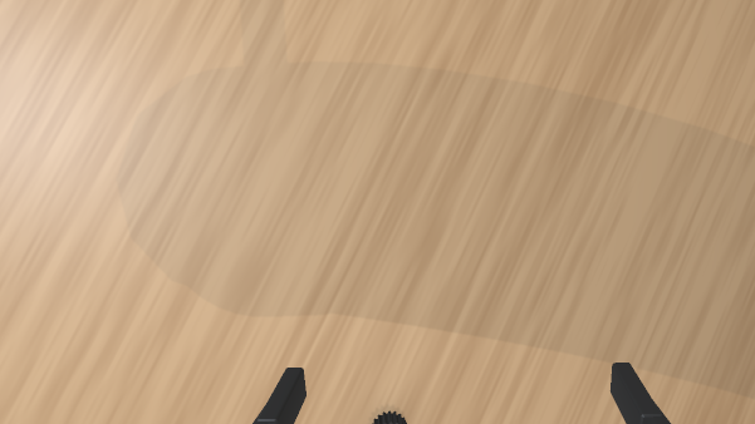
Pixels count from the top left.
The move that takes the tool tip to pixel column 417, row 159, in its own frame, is 2.2 cm to the left, 5.2 cm up and 14.4 cm forward.
